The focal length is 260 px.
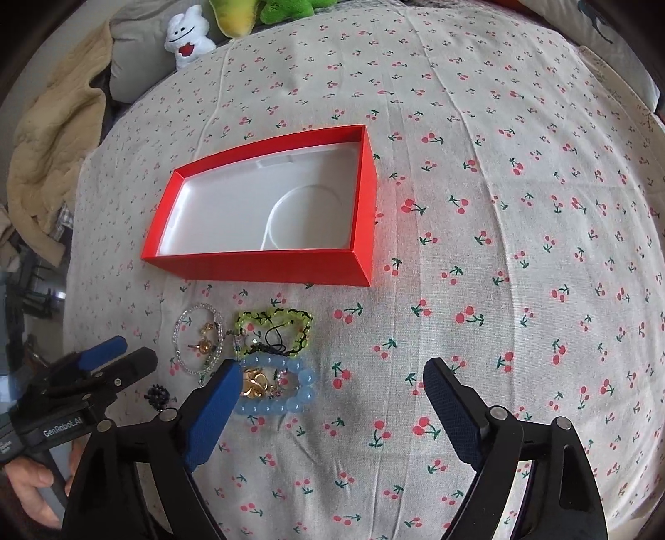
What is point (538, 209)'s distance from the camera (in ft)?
0.465

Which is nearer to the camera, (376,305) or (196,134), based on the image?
(376,305)

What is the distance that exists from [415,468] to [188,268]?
21.0 centimetres

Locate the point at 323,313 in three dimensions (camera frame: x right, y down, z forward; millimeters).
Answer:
(-7, 14, 171)

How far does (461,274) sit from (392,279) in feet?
0.150

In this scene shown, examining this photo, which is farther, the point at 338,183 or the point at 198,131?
the point at 198,131

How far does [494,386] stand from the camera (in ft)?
0.429

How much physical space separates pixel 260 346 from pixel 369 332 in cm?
7.8

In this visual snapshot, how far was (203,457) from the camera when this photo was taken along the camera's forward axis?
0.205 feet

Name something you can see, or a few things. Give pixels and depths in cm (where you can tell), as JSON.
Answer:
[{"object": "yellow-green bead bracelet", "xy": [270, 320]}, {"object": "open red box", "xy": [258, 270], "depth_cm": 15.9}, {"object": "pale blue bead bracelet", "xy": [303, 393]}, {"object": "beige blanket", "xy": [50, 145]}, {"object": "clear bead bracelet", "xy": [179, 332]}, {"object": "cherry-print cloth", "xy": [519, 249], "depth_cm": 14.2}]

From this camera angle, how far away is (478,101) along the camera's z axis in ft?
0.574

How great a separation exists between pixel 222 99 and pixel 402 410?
41.9 centimetres

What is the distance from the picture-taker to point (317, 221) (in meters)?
0.149

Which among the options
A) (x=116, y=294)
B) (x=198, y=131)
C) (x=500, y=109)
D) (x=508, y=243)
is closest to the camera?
(x=508, y=243)

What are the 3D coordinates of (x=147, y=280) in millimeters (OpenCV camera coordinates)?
(-199, -13, 221)

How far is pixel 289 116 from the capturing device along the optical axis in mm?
211

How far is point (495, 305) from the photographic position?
5.50 inches

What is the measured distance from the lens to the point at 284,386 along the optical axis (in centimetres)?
16.6
